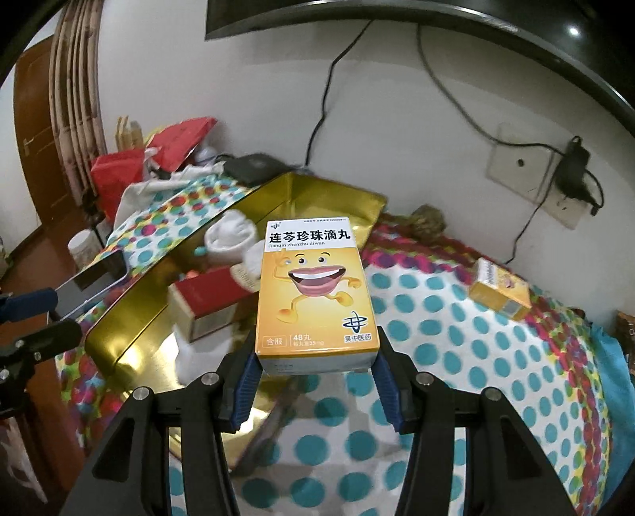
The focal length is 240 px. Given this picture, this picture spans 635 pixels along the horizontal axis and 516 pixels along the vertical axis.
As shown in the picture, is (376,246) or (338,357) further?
(376,246)

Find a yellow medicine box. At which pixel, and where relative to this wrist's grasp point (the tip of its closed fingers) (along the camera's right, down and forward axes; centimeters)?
[314,294], offset (-0.3, -2.5, -1.9)

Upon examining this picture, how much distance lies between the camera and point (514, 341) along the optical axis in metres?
0.21

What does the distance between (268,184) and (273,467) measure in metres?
0.31

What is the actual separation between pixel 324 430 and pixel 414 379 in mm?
112

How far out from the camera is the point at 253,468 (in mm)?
124

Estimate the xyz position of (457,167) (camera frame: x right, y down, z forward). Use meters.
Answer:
(0.200, -0.146, 0.287)

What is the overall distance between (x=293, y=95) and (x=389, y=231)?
0.998 ft

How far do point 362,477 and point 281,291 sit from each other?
14.3cm

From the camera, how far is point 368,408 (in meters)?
0.16

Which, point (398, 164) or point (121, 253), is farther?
point (398, 164)

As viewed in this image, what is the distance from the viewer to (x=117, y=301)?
5.82 inches

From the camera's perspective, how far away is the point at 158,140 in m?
0.48

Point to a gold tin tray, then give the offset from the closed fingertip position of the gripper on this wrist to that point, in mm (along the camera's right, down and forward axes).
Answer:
[119,341], offset (-176, 28, 27)

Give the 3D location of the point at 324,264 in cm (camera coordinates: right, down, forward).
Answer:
(0.3, -0.2, 12.1)

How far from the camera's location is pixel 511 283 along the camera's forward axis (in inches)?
9.14

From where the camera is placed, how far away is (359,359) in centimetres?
9.8

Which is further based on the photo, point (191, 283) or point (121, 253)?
point (121, 253)

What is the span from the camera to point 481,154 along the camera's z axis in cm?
25.3
